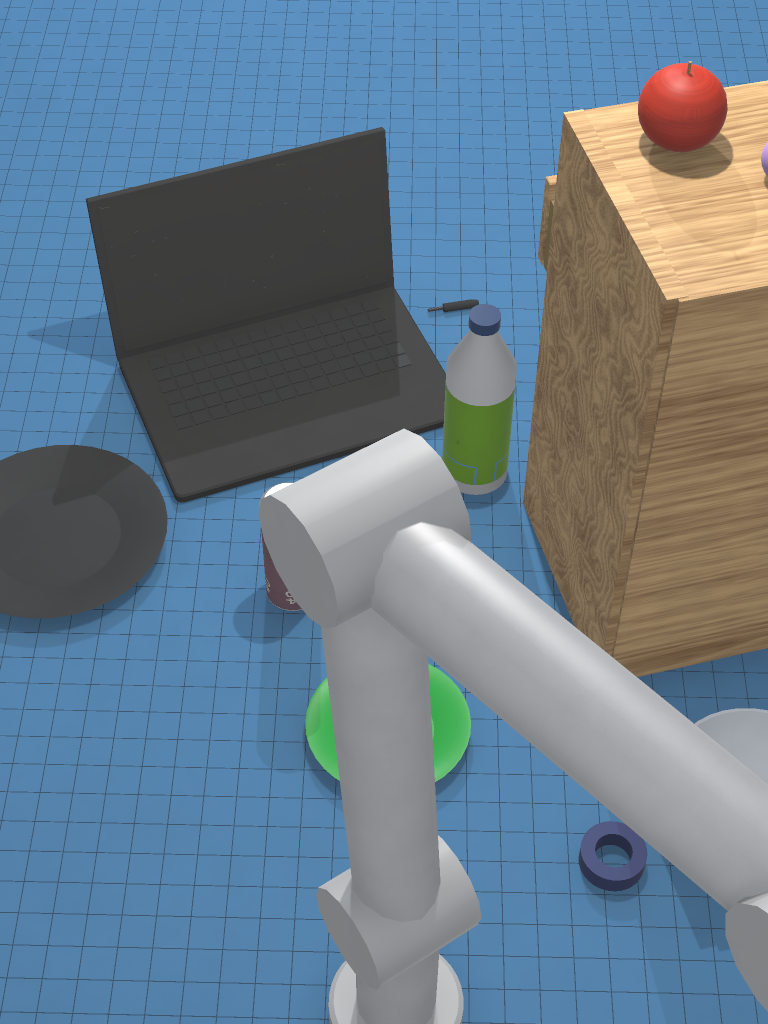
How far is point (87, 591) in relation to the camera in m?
1.609

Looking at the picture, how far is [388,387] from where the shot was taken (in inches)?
70.38

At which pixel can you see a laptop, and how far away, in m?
(264, 314), 1.849 m

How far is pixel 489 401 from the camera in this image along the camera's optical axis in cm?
160.3

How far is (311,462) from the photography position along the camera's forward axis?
1.725 metres

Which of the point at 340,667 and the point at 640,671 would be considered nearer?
the point at 340,667

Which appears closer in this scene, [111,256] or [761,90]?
[761,90]

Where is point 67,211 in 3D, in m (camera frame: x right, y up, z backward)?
(-0.377, 0.358, -1.992)

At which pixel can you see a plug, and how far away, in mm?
[456, 305], 1876 mm

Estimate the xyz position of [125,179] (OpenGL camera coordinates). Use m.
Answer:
(-0.314, 0.404, -2.032)

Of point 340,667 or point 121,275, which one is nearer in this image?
point 340,667

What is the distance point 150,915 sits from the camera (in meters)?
1.402

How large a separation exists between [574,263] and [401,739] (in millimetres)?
523

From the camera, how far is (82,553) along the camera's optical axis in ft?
5.409

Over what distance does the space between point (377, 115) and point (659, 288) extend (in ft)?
3.271

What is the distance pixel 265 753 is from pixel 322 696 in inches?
2.91

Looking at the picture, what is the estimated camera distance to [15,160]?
205.5 cm

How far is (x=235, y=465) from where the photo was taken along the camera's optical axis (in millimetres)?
1714

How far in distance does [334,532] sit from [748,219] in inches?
20.79
